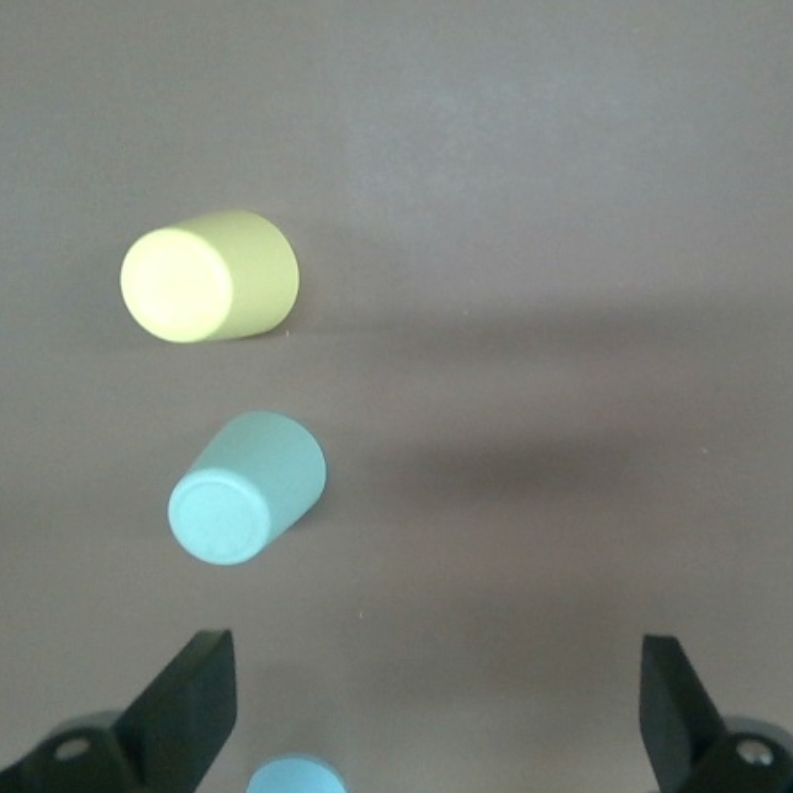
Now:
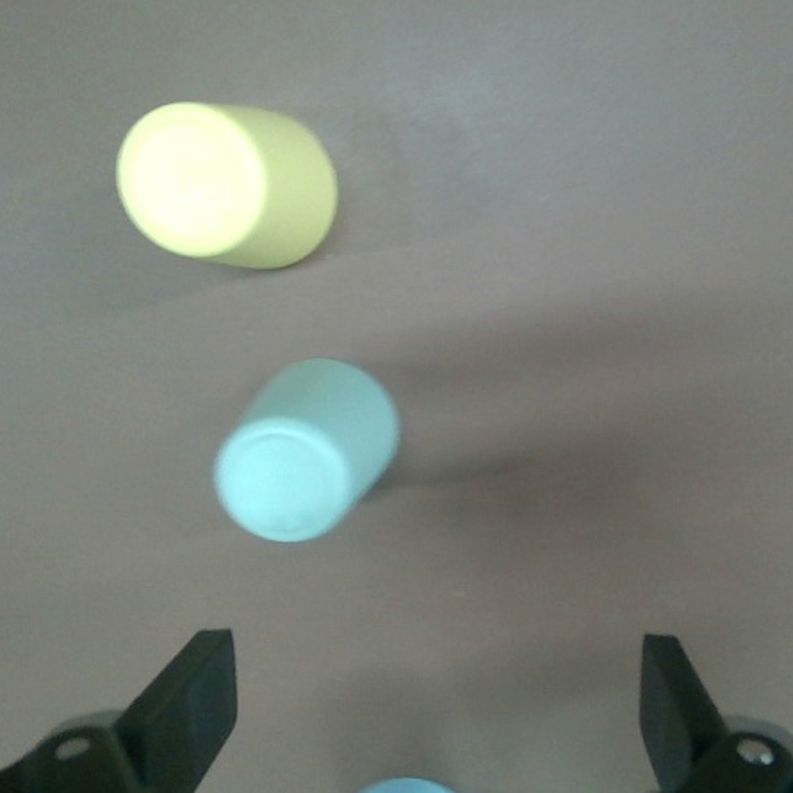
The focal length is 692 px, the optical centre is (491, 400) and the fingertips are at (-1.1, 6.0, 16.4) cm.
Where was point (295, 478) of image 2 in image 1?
[228, 517]
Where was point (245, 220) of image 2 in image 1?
[213, 320]
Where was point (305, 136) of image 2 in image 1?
[278, 238]
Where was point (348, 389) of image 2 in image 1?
[283, 445]
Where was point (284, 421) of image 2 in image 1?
[224, 472]
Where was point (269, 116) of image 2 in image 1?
[248, 226]
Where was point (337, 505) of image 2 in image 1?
[260, 540]
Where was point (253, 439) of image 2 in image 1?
[199, 483]
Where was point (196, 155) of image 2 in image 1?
[180, 270]
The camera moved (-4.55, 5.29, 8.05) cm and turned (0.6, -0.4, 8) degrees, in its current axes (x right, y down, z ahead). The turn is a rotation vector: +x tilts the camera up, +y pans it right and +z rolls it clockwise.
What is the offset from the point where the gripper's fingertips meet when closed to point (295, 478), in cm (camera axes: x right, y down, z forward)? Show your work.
In image 1: (228, 517)
Lens distortion: small
Corrected for the turn = (228, 517) rotated by (-0.6, 0.4, -8) degrees = (252, 559)
Parallax in y = 559 - 478 = 81 px
Pixels from centre = 559 - 400 = 159 px
Depth = (focal length · move down - pixels from centre · move ahead) / parallax = (692 · 5.29 - 159 · 8.05) / 81 = (3660.68 - 1279.95) / 81 = 2380.73 / 81 = 29.4 cm
Right of the camera = (x - centre x) · depth / focal length = (295 - 491) · 29.4 / 692 = -8.3 cm
Down from the camera = (y - centre y) · depth / focal length = (478 - 400) · 29.4 / 692 = 3.3 cm
From the fingertips = (right, down, depth) - fingertips = (-8.3, 3.3, 29.4) - (-1.1, 6.0, 16.4) = (-7.2, -2.7, 13.0) cm
Would the fingertips close on that exact spot? no
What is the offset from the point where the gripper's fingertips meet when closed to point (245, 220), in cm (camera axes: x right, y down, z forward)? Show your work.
In image 1: (213, 320)
Lens distortion: small
Corrected for the turn = (213, 320) rotated by (-0.6, 0.4, -8) degrees = (211, 366)
Parallax in y = 366 - 220 = 146 px
Pixels from centre = 366 - 400 = -34 px
Depth = (focal length · move down - pixels from centre · move ahead) / parallax = (692 · 5.29 - (-34) · 8.05) / 146 = (3660.68 - (-273.7)) / 146 = 3934.38 / 146 = 26.9 cm
Right of the camera = (x - centre x) · depth / focal length = (245 - 491) · 26.9 / 692 = -9.6 cm
Down from the camera = (y - centre y) · depth / focal length = (220 - 400) · 26.9 / 692 = -7.0 cm
From the fingertips = (right, down, depth) - fingertips = (-9.6, -7.0, 26.9) - (-1.1, 6.0, 16.4) = (-8.5, -13.0, 10.5) cm
Would the fingertips close on that exact spot? no
